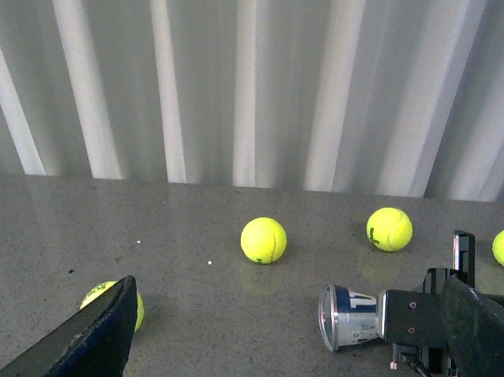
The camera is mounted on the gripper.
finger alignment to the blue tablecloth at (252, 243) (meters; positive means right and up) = Not in view.
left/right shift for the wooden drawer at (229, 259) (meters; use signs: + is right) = No wooden drawer in this image.
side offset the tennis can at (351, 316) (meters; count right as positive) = 0.09
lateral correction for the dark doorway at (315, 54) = Dark doorway not visible.
